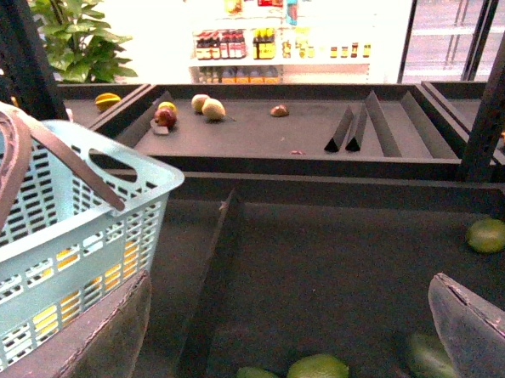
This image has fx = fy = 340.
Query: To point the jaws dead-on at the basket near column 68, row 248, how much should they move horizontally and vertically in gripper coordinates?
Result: Left by 18.6 cm, down by 11.6 cm
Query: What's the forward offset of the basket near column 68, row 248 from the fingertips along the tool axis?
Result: 17.1 cm
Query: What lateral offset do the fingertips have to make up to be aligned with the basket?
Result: Left by 18.6 cm
